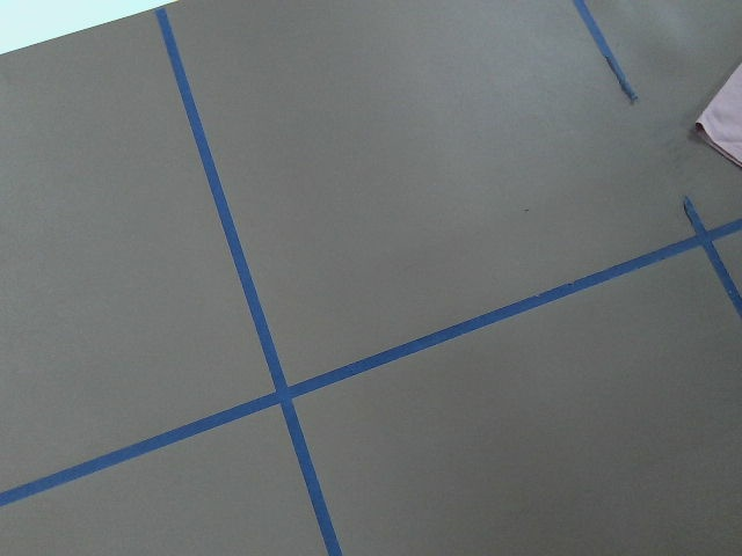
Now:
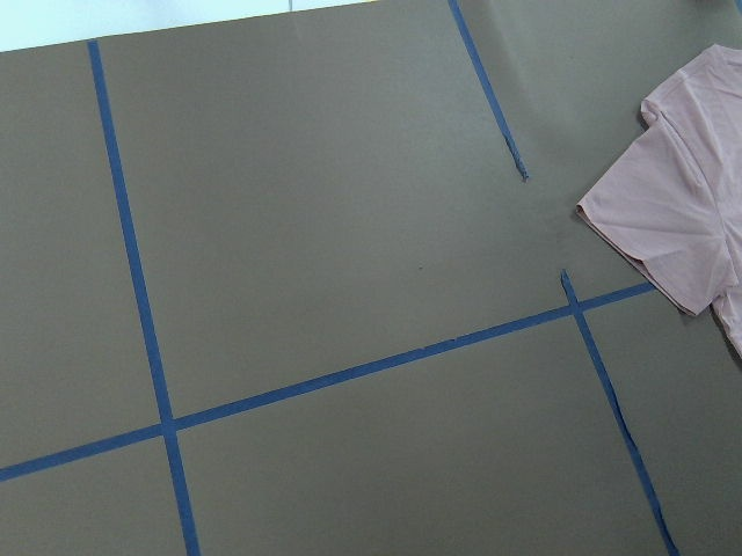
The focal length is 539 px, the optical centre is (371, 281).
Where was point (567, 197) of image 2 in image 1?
[683, 116]
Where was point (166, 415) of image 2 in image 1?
[280, 383]
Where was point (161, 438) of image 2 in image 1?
[278, 407]
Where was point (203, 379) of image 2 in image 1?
[313, 344]
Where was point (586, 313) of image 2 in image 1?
[716, 242]
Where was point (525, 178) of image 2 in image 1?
[633, 100]
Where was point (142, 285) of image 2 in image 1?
[240, 254]
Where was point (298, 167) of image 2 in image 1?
[384, 115]
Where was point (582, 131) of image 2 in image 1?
[693, 40]
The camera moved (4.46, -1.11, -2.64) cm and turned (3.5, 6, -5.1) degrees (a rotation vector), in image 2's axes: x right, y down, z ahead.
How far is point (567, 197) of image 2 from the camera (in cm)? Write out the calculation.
Same point in image 1: (683, 116)
Lens distortion: small
Without the rotation = (683, 116) rotated by (-3.5, -6, 5.1) degrees = (619, 183)
Shift in x = 619 - 567 = 52 px
Pixels from centre = 619 - 371 = 248 px
Depth = (focal length * move right - pixels from centre * move ahead) / shift = (539 * 4.46 - 248 * (-2.64)) / 52 = (2403.94 - (-654.72)) / 52 = 3058.66 / 52 = 58.8 cm
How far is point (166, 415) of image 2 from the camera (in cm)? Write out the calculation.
Same point in image 1: (280, 383)
Lens distortion: small
Without the rotation = (280, 383) rotated by (-3.5, -6, 5.1) degrees = (208, 409)
Shift in x = 208 - 166 = 42 px
Pixels from centre = 208 - 371 = -163 px
Depth = (focal length * move right - pixels from centre * move ahead) / shift = (539 * 4.46 - (-163) * (-2.64)) / 42 = (2403.94 - 430.32) / 42 = 1973.62 / 42 = 47.0 cm
